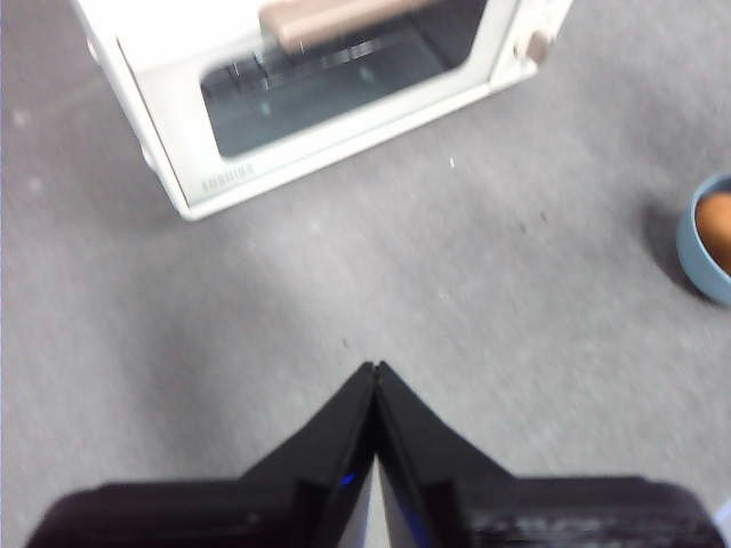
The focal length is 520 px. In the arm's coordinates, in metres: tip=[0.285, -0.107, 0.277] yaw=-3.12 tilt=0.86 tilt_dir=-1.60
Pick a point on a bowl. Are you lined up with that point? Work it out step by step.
Bowl: pixel (708, 235)
Where the gripper would land if lowered vertically: (355, 502)
Error right in the picture ≈ 0.286 m
Error up in the picture ≈ 0.199 m
Picture right, in the arm's axes = (cos(yaw), sin(yaw)) = (cos(-3.12), sin(-3.12)) = (-1.000, -0.022)
Picture up, in the arm's axes = (-sin(yaw), cos(yaw)) = (0.022, -1.000)
Move = error right * picture right + error up * picture up = 0.286 * (-1.000, -0.022) + 0.199 * (0.022, -1.000) = (-0.282, -0.205) m
Goal = tip + move = (0.285, -0.107) + (-0.282, -0.205) = (0.003, -0.312) m
Distance to move = sqrt((-0.282)^2 + (-0.205)^2) = 0.349 m
Lined up (within 0.02 m)? 0.349 >= 0.02, so no
